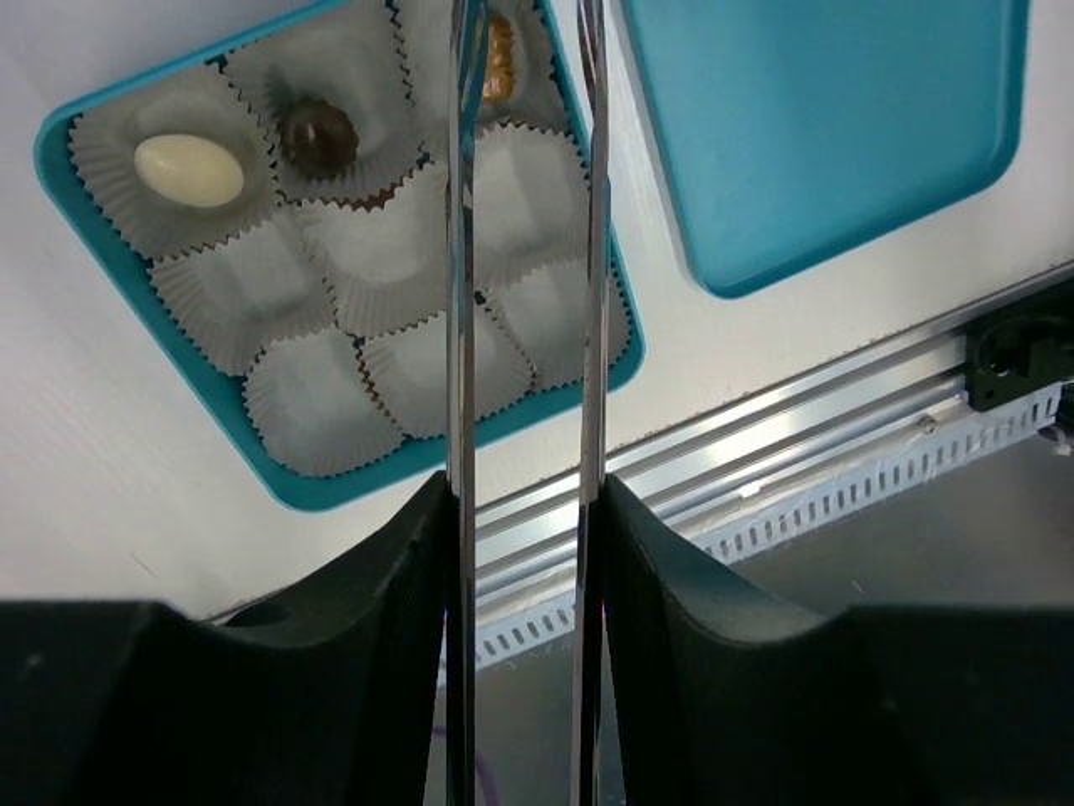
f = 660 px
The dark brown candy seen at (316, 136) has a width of 2.9 centimetres.
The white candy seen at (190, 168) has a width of 2.8 centimetres.
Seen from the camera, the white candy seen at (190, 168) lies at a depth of 25.9 centimetres.
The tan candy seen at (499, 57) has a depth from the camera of 26.3 centimetres.
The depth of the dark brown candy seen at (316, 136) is 26.0 centimetres.
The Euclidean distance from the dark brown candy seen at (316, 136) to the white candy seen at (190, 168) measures 5.1 centimetres.
